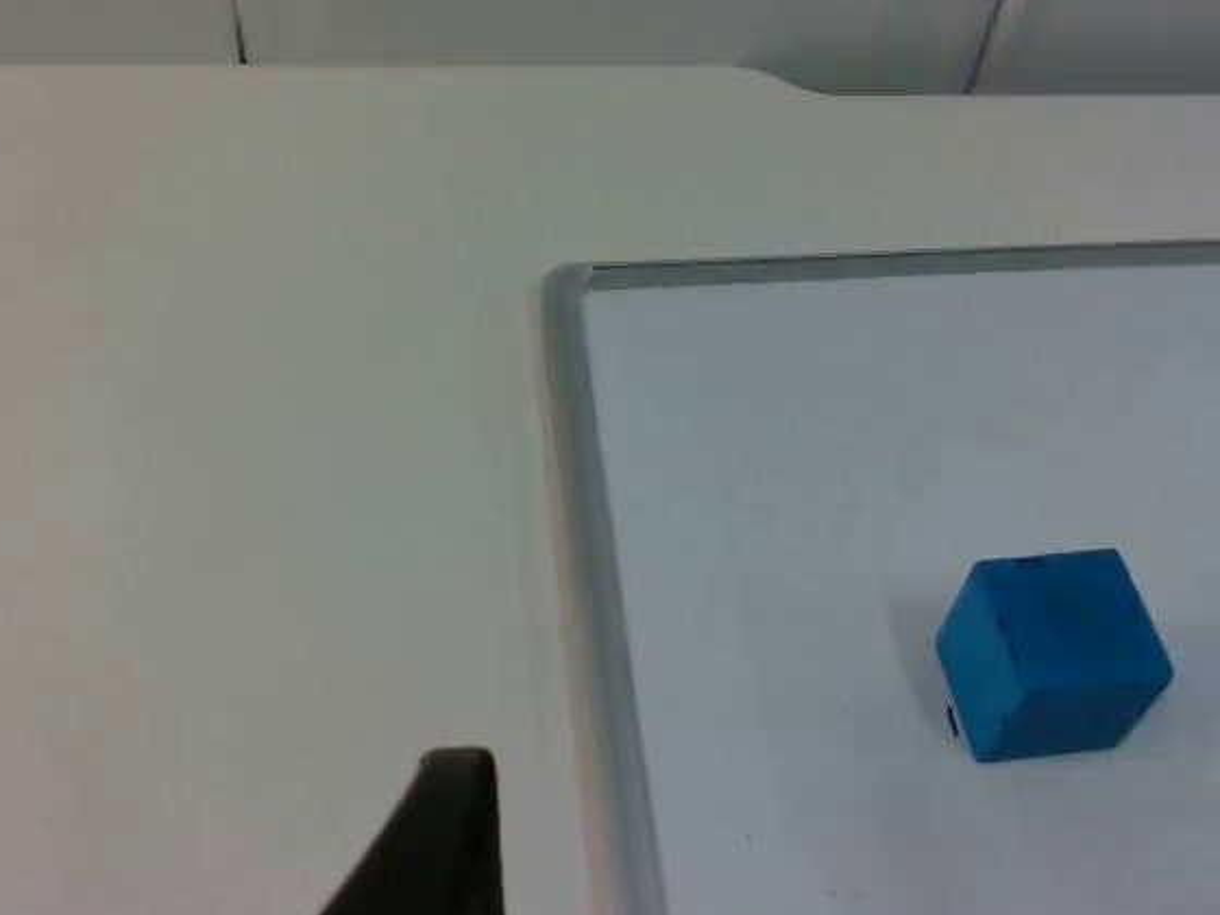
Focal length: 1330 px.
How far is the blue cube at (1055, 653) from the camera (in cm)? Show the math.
True size ~ 6.9 cm
Edges: (944, 666), (1160, 641)
Size in pixels = sqrt((1160 - 944)**2 + (666 - 641)**2) = 217 px
Depth = focal length * true size / size in pixels = 1330 * 6.9 / 217 = 42.3 cm
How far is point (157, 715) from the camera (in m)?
0.447
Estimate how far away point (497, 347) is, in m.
0.569
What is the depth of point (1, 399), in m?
0.537
